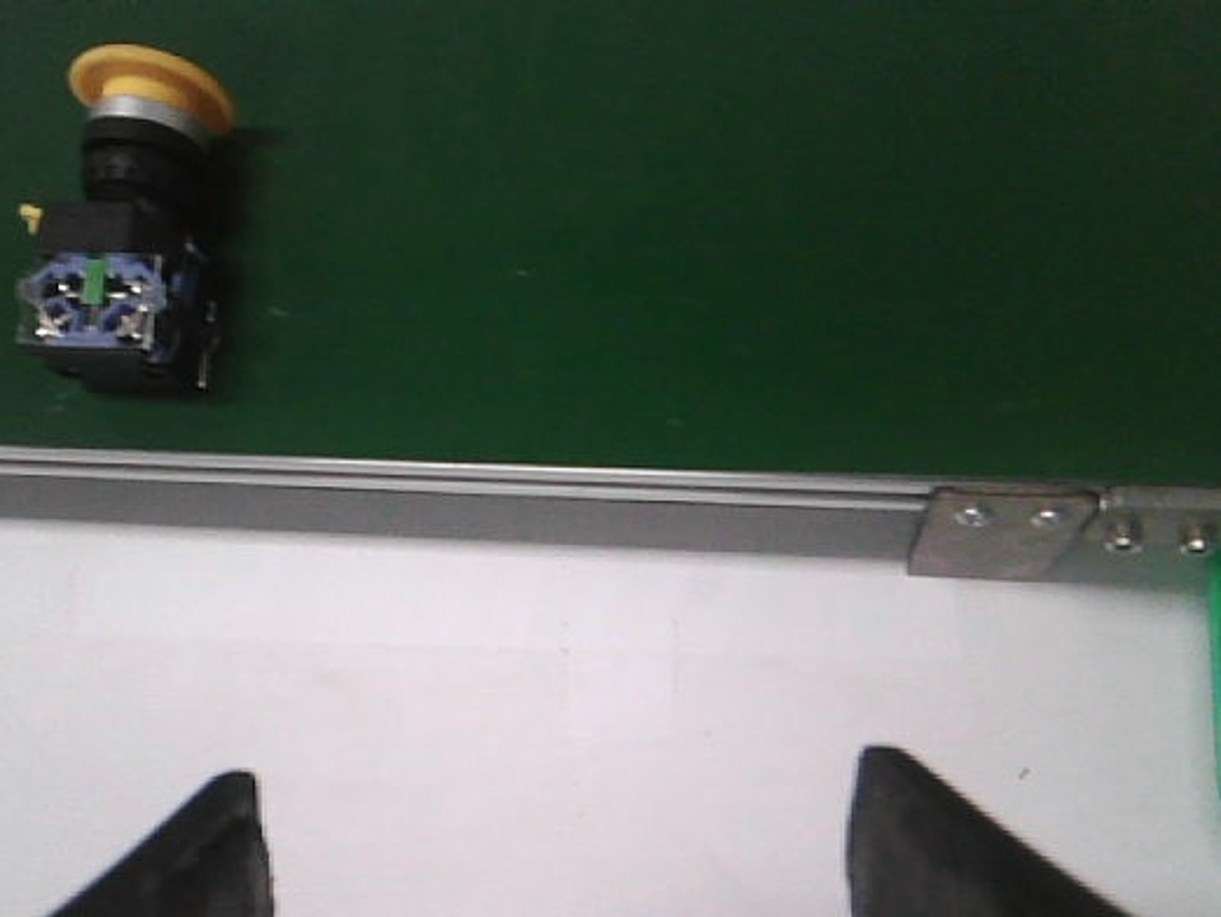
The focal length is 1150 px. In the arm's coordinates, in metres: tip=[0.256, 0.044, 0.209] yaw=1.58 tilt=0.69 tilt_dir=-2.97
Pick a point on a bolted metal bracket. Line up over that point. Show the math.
Bolted metal bracket: at (992, 532)
Going straight down, the gripper lands at: (679, 891)
Offset right in the image: about 0.079 m
Offset up in the image: about 0.077 m
Image right, in the arm's axes = (cos(yaw), sin(yaw)) = (cos(1.58), sin(1.58)) = (-0.009, 1.000)
Image up, in the arm's axes = (-sin(yaw), cos(yaw)) = (-1.000, -0.009)
Move = offset right * image right + offset up * image up = 0.079 * (-0.009, 1.000) + 0.077 * (-1.000, -0.009) = (-0.078, 0.078) m
Goal = tip + move = (0.256, 0.044) + (-0.078, 0.078) = (0.178, 0.122) m
Distance to move = sqrt((-0.078)^2 + 0.078^2) = 0.110 m
Lined up to begin with (within 0.02 m)? 0.110 >= 0.02, so no
